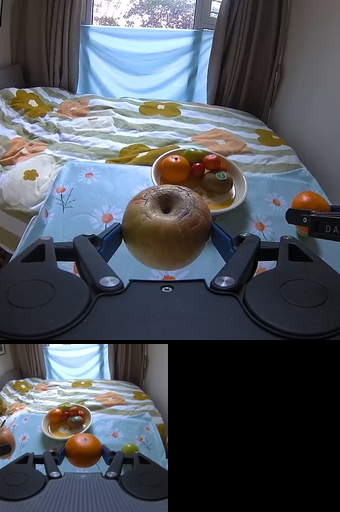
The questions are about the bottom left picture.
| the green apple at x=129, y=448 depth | 0.238 m |
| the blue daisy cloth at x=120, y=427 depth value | 0.358 m |
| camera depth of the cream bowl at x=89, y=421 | 0.356 m |
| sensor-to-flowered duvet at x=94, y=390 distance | 0.979 m |
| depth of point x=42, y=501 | 0.034 m |
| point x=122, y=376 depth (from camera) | 1.241 m |
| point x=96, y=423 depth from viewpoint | 0.381 m |
